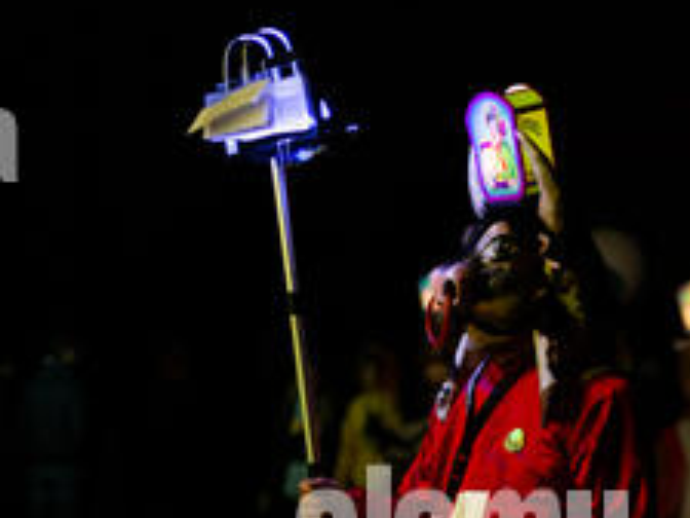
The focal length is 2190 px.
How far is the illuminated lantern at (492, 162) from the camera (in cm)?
510.2
